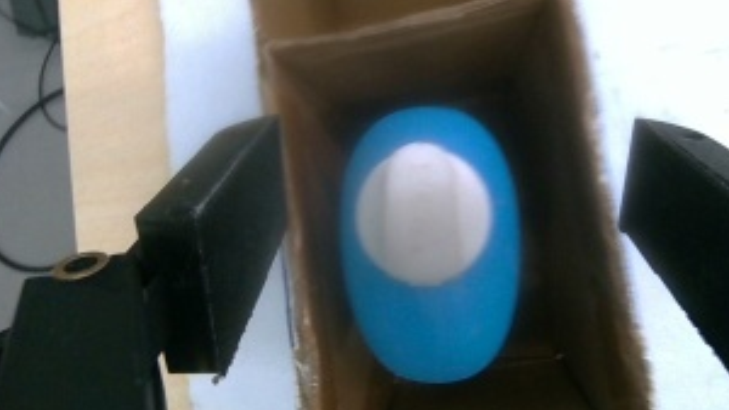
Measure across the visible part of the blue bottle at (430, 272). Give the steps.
Real size ≈ 7.9 cm
Edge pixels: (430, 107), (430, 382)
Size in the image = 382 - 107 = 275 px
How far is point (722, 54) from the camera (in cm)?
31.5
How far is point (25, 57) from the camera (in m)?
1.15
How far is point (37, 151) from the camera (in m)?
1.11
